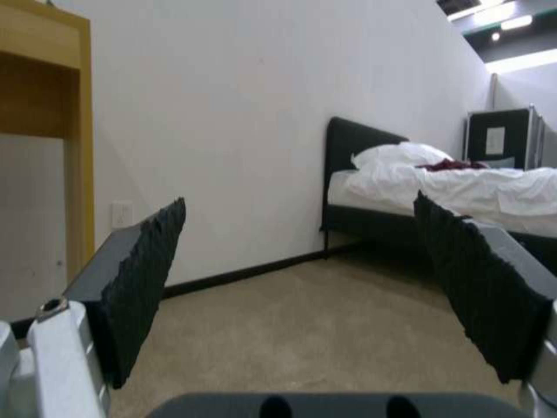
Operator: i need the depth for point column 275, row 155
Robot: 183.7 centimeters.
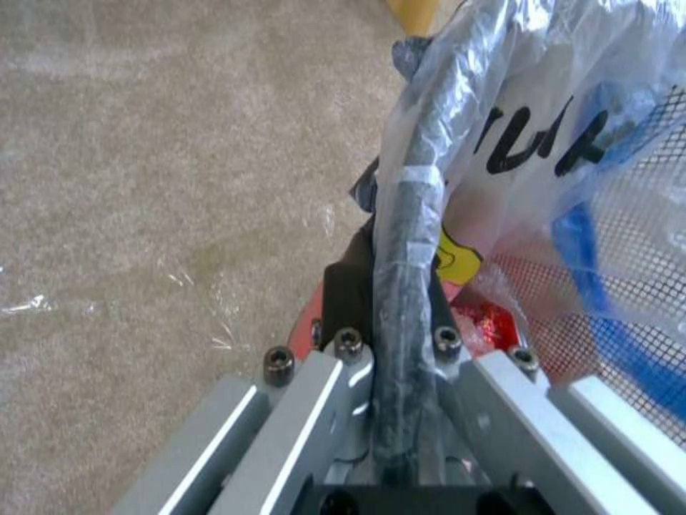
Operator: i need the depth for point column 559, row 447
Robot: 6.1 centimeters.
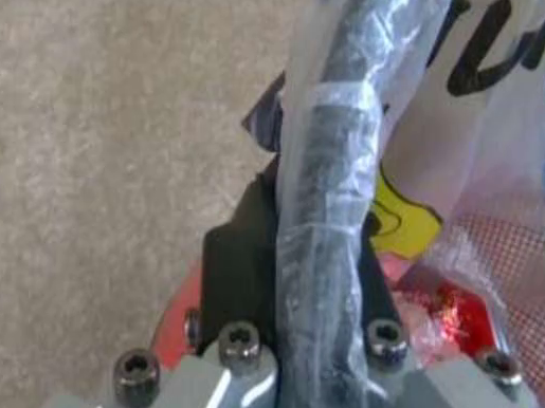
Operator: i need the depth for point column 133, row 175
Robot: 47.8 centimeters.
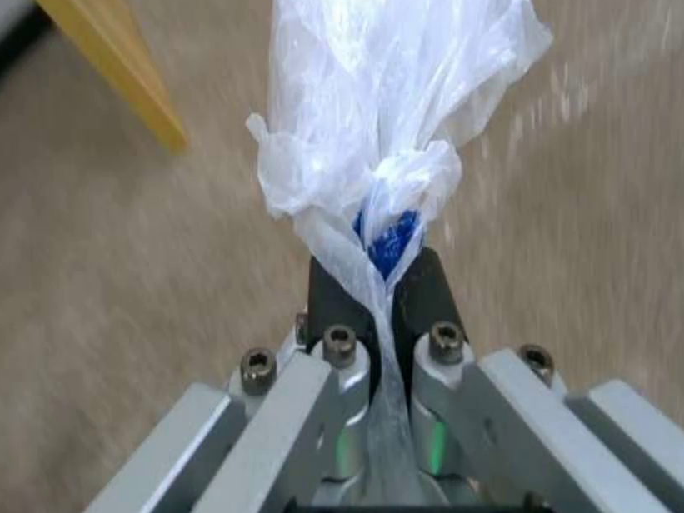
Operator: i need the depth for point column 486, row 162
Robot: 39.4 centimeters.
